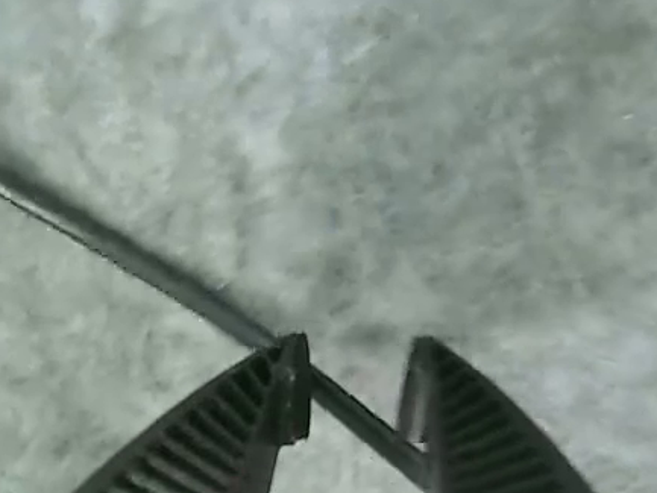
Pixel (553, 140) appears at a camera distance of 4.8 in.
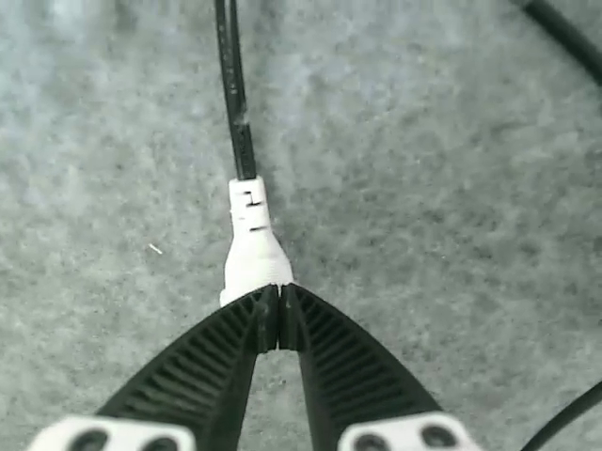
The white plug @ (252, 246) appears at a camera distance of 4.8 in.
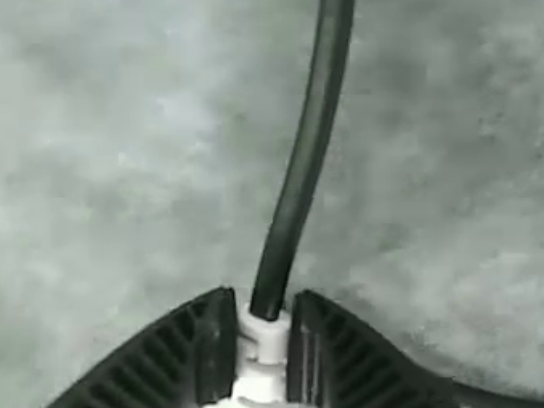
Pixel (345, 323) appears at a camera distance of 4.7 in.
